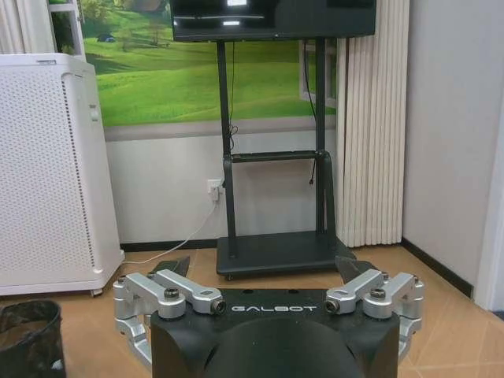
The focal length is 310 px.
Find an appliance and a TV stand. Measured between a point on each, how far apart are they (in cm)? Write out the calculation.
Appliance: at (58, 226), depth ≈ 130.2 cm
TV stand: at (303, 251), depth ≈ 161.7 cm
Difference in the image plane ≈ 111.0 cm
Depth difference = 161.7 − 130.2 = 31.5 cm
Total distance = √(difference in the image plane² + depth difference²) = √(111.0² + 31.5²) = 115.4 cm
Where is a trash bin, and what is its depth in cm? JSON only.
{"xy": [37, 350], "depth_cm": 78.9}
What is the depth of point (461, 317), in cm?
118.9
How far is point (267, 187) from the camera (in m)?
1.84
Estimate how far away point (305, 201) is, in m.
1.87
